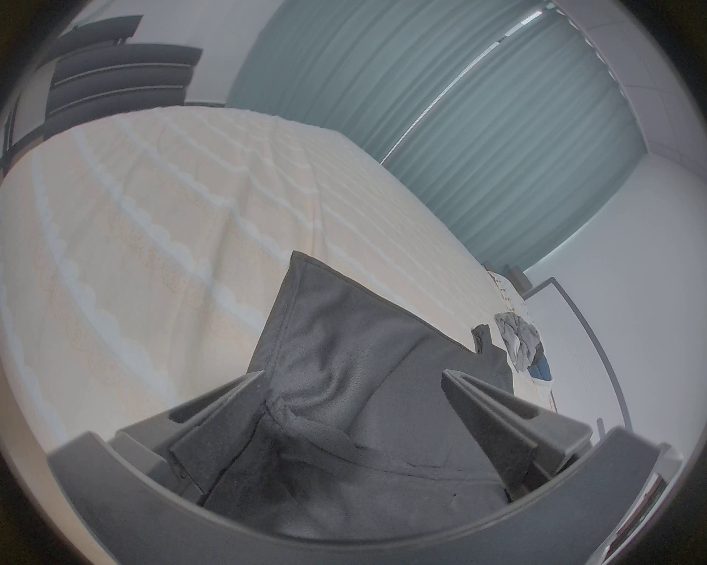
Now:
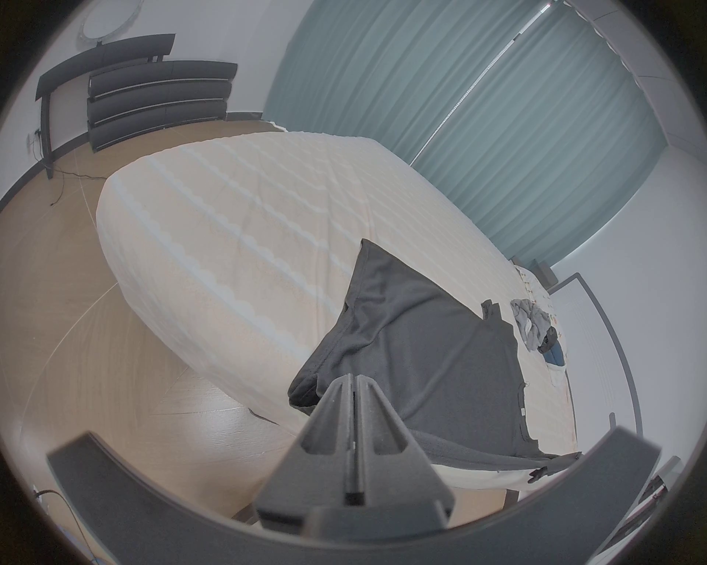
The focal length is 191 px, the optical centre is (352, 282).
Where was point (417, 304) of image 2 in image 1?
[393, 368]
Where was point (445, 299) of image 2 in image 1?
[432, 340]
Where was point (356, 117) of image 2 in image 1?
[324, 110]
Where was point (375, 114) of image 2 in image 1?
[345, 107]
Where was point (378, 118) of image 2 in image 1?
[348, 112]
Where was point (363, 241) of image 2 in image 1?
[295, 255]
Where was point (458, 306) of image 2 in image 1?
[449, 346]
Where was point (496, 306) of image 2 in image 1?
[487, 329]
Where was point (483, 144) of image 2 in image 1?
[459, 144]
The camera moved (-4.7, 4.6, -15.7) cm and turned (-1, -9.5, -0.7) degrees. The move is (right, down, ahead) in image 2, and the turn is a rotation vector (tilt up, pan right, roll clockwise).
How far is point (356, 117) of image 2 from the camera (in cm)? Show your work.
Match in image 1: (324, 110)
Lens distortion: too large to triangulate
Estimated depth ~ 133.9 cm
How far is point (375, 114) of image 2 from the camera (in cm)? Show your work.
Match in image 1: (345, 107)
Lens distortion: too large to triangulate
Estimated depth ~ 126.7 cm
